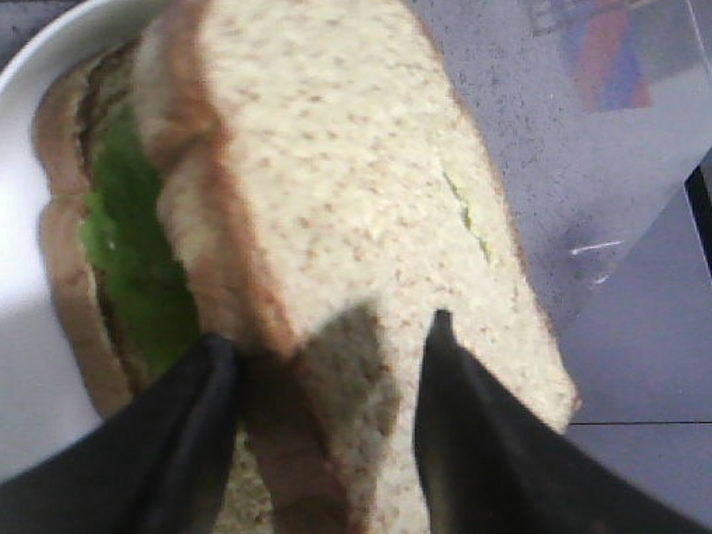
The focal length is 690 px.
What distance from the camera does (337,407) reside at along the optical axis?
0.12m

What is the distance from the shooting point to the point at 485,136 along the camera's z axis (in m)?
0.35

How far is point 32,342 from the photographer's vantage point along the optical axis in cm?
15.3

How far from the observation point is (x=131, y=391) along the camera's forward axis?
0.15 metres

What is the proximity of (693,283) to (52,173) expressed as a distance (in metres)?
0.91

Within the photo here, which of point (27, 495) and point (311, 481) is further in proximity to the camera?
point (311, 481)

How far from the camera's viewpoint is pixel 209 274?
0.12 meters

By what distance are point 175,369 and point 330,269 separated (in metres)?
0.04

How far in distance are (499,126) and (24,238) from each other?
26.4cm

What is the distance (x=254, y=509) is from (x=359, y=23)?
0.12 m

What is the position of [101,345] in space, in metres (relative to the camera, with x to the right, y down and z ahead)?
(-0.056, 0.017, 0.151)

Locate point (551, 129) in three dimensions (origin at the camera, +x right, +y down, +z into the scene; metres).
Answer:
(0.118, -0.083, 0.414)

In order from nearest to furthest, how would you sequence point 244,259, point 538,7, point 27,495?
point 27,495 → point 244,259 → point 538,7

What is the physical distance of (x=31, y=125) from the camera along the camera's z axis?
0.15 m

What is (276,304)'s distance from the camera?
11.7 cm

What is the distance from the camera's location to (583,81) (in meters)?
0.47

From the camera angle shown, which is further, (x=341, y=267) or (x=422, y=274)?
(x=422, y=274)

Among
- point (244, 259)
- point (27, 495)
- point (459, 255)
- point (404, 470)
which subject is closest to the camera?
point (27, 495)

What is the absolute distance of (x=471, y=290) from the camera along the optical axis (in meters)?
0.17

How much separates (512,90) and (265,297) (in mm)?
302

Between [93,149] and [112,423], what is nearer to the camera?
[112,423]

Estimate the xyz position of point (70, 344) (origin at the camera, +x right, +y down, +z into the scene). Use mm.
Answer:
(-65, 17, 158)

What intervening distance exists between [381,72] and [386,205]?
0.114 ft
